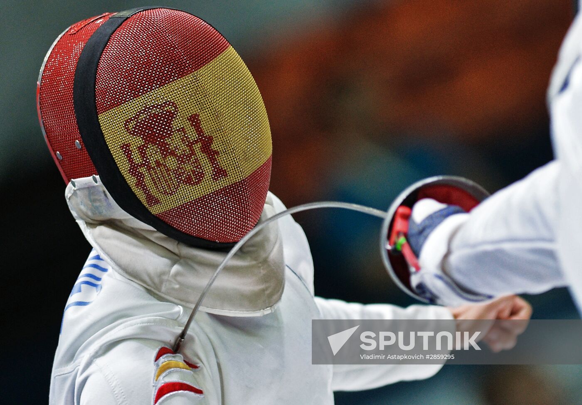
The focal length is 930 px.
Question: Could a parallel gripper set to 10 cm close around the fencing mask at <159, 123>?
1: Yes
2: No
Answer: 2: No

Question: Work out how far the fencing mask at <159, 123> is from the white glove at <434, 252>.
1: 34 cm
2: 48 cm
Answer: 1: 34 cm

